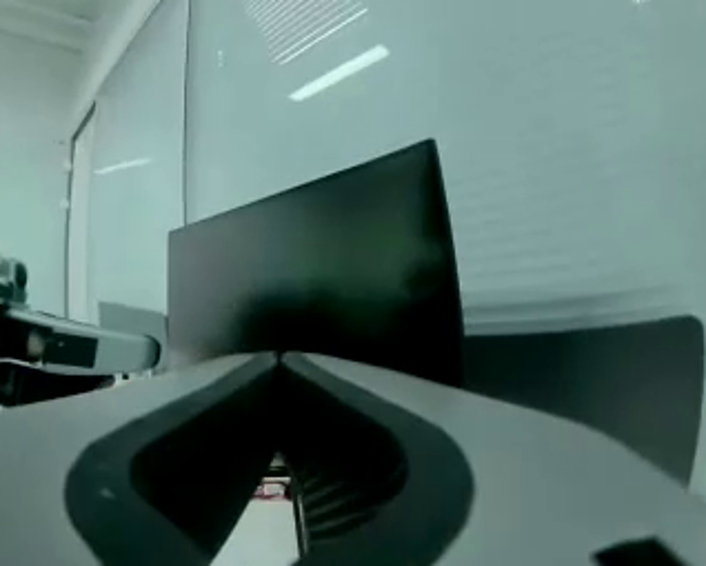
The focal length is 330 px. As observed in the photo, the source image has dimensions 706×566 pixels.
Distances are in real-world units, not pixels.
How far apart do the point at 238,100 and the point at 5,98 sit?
285.8cm

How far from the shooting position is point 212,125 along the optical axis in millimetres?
812

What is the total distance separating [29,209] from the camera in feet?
6.159

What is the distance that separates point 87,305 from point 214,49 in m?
1.734

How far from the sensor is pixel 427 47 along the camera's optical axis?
46.0 centimetres

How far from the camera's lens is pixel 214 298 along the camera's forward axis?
549 millimetres

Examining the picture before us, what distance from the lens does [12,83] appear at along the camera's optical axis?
155.9 centimetres

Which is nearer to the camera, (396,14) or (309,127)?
(396,14)

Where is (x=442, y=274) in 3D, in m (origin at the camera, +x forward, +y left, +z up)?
(0.309, -0.081, 0.007)

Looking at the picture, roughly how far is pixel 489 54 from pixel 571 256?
0.299 m

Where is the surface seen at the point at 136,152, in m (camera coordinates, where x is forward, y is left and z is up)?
(1.170, 0.931, 0.537)

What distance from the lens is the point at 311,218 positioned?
1.319 feet

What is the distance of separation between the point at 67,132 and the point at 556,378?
11.134 ft

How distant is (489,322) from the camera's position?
47.4cm

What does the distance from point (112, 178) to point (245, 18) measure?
1.189 meters

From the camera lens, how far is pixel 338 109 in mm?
572

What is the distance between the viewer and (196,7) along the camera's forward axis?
33.67 inches

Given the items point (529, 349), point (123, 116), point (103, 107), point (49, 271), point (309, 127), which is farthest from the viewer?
point (49, 271)

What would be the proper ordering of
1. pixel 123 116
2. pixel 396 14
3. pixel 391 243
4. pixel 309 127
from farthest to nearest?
1. pixel 123 116
2. pixel 309 127
3. pixel 396 14
4. pixel 391 243

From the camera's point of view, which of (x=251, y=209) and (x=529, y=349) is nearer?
(x=529, y=349)

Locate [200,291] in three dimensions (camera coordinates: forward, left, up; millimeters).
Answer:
(579, 274, -25)

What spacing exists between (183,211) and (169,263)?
1.061ft

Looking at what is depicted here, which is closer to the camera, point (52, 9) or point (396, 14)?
point (396, 14)
